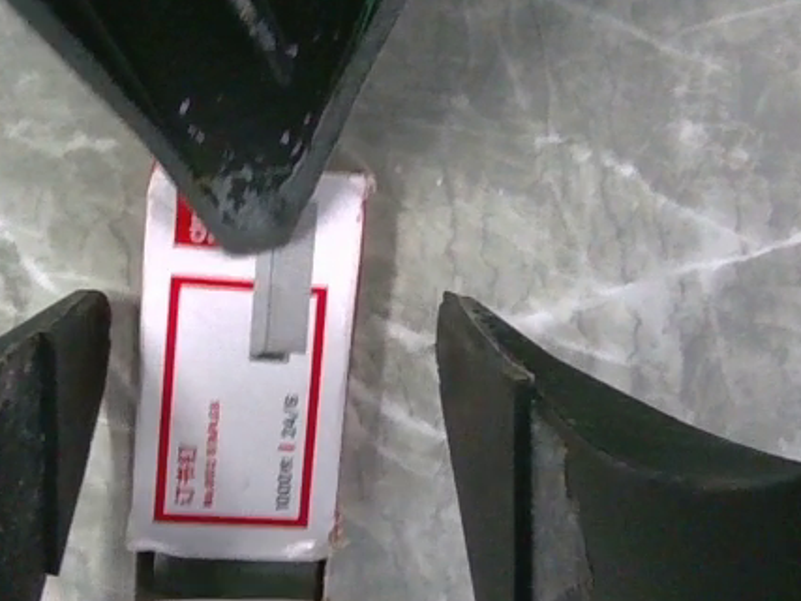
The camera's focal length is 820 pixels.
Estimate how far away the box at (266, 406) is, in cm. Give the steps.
Real span ~ 3.6 cm
Endpoints: (139, 398), (341, 412)
Span in pixels = sqrt((341 - 139)**2 + (412 - 398)**2) = 202 px
Depth = focal length * real span / span in pixels = 820 * 3.6 / 202 = 14.6 cm
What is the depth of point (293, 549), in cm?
14.6
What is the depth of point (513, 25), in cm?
15.3
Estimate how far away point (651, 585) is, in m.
0.061
